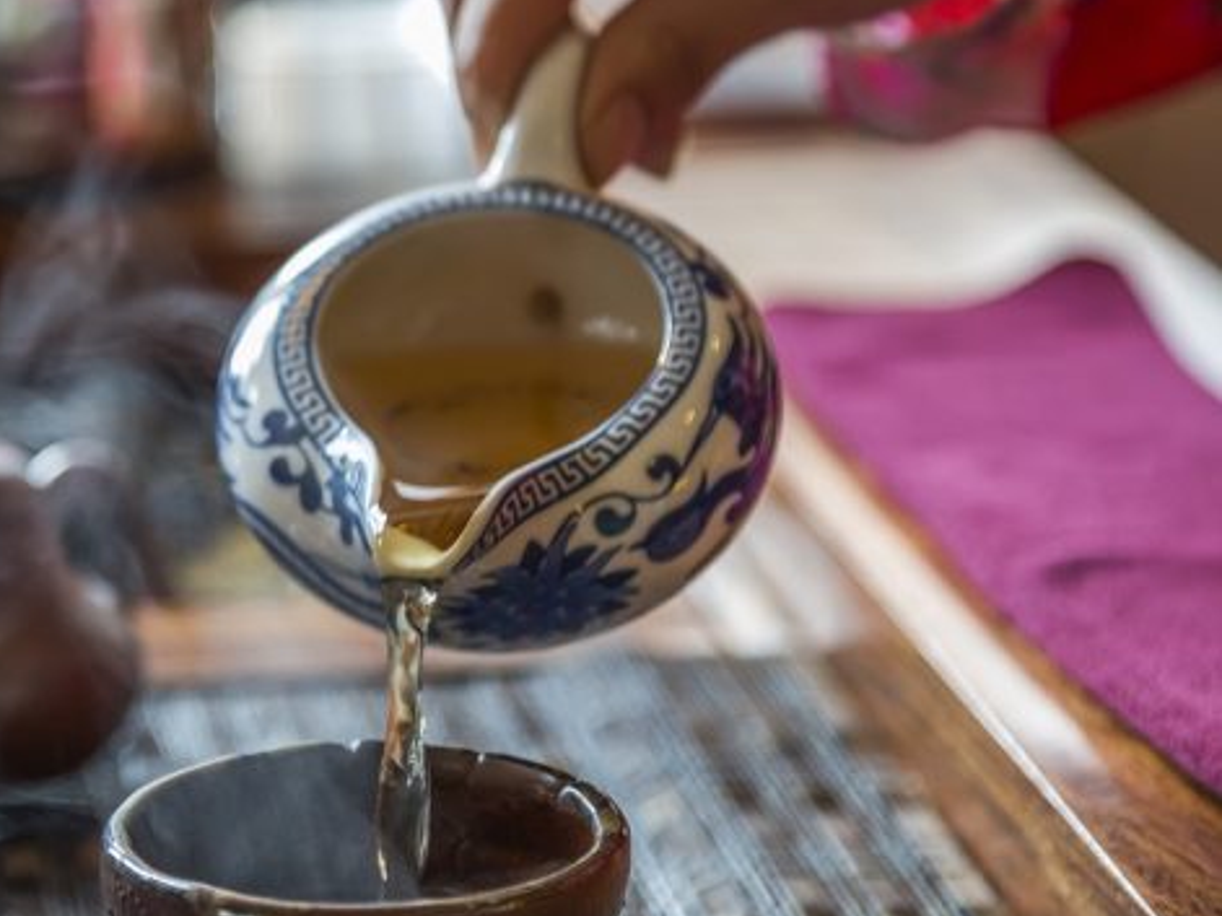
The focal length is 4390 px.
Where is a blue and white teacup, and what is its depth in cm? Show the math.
Pixel: (463, 286)
Opposite edges: (219, 400), (779, 390)
Apparent size = sqrt((779 - 219)^2 + (400 - 390)^2) = 560 px
True size: about 9.6 cm
Distance = focal length * true size / apparent size = 4390 * 9.6 / 560 = 75.3 cm
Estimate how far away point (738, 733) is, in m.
0.88
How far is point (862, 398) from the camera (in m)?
1.01
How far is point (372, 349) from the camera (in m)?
0.77
